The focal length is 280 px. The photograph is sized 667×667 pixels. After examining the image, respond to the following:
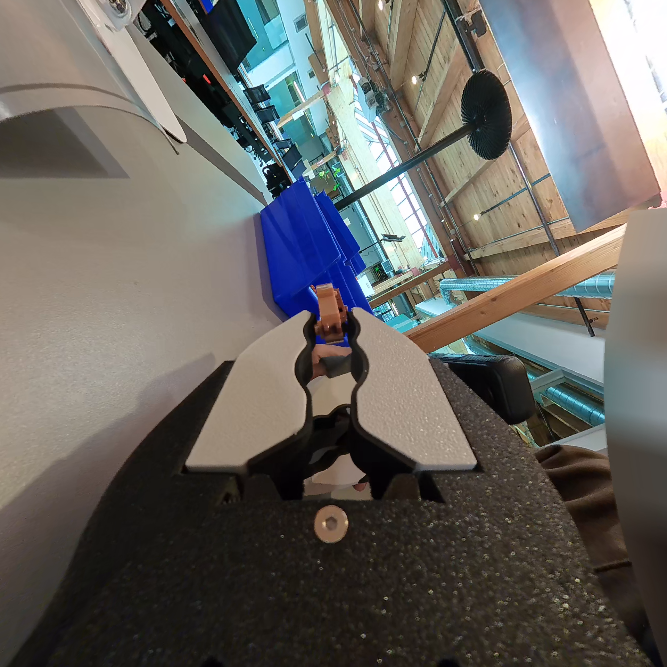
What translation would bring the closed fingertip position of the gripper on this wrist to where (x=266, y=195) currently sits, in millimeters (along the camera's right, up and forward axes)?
(-162, 327, 537)

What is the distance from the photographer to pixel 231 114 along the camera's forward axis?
6.910ft

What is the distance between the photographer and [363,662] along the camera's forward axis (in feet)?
0.119

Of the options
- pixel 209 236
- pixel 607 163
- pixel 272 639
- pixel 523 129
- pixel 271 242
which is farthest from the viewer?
pixel 523 129

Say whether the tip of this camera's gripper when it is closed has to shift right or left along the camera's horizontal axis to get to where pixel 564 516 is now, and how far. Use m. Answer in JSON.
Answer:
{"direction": "right", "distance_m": 0.046}

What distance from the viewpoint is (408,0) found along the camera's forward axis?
3.755m

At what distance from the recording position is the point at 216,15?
7.144 feet

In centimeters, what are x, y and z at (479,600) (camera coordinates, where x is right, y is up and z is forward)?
(2.2, -3.9, 4.1)

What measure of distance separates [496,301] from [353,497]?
1900mm

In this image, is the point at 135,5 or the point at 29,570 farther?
the point at 135,5

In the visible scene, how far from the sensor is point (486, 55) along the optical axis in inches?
117.01

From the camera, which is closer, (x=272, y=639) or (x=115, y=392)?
(x=272, y=639)

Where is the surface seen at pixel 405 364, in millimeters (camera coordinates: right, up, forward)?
(24, -10, 93)

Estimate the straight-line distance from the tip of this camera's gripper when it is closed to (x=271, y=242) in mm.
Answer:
342

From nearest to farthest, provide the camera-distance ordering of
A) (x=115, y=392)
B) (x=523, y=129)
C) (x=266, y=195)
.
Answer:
(x=115, y=392) < (x=266, y=195) < (x=523, y=129)

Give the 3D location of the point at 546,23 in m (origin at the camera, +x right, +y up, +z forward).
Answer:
(1.348, 1.959, 1.770)

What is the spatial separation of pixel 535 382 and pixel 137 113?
3.701m

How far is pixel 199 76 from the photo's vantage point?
1.665 m

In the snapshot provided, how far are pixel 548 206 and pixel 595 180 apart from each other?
5.745ft

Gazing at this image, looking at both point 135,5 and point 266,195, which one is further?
point 266,195

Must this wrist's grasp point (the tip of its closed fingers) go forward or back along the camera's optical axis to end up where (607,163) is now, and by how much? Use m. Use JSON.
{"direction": "forward", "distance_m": 1.658}

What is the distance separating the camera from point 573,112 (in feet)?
5.919

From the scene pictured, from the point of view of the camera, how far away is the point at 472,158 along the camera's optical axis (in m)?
4.148

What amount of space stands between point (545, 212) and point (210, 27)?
3838 mm

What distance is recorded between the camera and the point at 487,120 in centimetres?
143.0

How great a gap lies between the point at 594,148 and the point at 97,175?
105.81 inches

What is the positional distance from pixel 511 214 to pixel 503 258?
82.4cm
